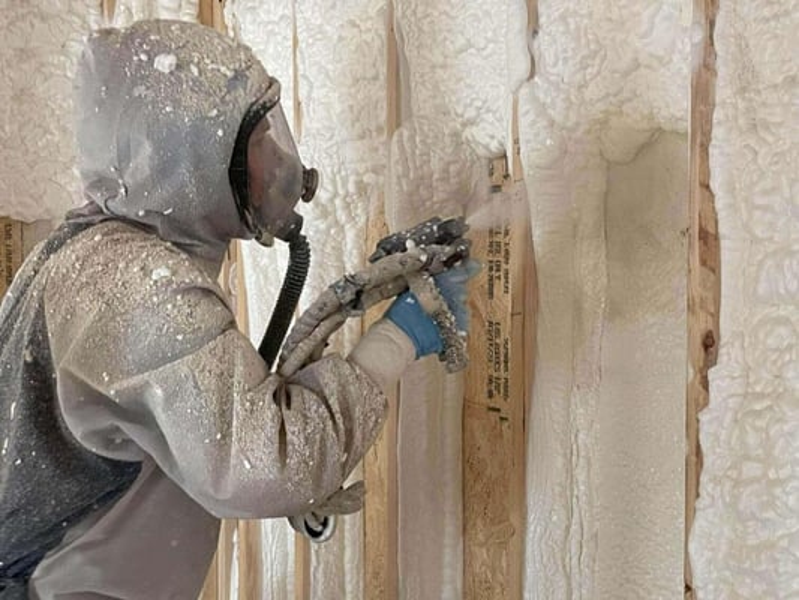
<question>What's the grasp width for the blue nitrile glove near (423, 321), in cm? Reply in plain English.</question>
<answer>I'd estimate 9 centimeters.</answer>
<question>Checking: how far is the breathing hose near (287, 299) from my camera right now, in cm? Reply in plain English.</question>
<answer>252 centimeters from the camera.</answer>
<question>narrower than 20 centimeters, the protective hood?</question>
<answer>no</answer>
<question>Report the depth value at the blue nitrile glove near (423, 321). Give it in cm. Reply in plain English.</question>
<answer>I'd say 239 centimeters.</answer>
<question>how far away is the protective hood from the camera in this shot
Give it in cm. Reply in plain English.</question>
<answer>224 centimeters.</answer>
